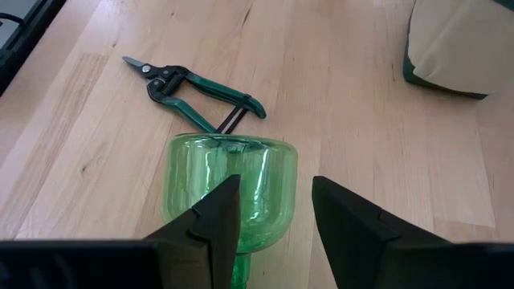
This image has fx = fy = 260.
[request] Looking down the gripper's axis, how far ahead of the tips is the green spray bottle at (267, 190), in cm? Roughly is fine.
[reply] 2 cm along the approach axis.
